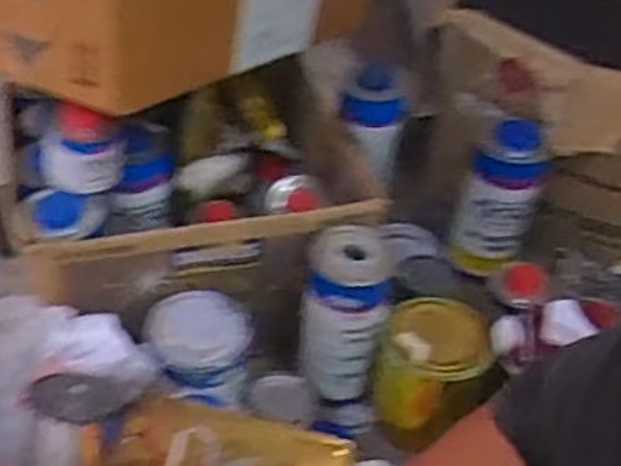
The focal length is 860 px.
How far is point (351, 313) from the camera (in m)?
0.868
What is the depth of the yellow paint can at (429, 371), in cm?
90.9
